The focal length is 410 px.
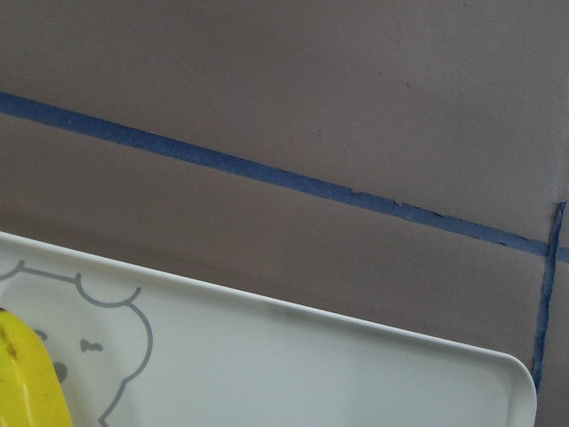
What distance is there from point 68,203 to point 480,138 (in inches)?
10.24

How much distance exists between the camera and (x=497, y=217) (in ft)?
0.94

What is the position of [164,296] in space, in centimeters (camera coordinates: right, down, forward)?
(-6.2, 4.2, 21.5)

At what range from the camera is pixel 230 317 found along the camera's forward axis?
225mm

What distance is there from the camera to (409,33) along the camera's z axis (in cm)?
27.2

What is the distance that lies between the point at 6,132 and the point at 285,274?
159 mm

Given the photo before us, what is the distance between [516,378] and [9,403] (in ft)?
0.95

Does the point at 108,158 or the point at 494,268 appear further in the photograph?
the point at 494,268

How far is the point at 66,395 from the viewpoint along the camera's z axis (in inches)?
7.86

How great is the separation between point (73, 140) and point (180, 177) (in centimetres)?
5.5

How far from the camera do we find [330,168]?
0.821ft

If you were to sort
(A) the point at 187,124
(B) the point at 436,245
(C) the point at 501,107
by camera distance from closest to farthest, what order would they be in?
(A) the point at 187,124 → (B) the point at 436,245 → (C) the point at 501,107

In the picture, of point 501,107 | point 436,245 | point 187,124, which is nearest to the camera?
point 187,124

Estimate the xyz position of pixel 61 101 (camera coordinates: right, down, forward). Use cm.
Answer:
(-11.2, -5.7, 20.7)

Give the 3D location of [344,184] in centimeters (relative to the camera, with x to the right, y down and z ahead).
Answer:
(3.6, -1.9, 25.3)

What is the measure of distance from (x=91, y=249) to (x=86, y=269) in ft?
0.03

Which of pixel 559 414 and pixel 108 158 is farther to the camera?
pixel 559 414

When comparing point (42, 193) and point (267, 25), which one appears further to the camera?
point (267, 25)

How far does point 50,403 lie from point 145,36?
0.18m

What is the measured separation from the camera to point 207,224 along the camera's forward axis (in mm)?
226

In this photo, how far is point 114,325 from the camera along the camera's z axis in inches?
8.17

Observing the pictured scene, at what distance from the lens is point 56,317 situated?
0.20m

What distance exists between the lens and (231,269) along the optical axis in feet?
0.75
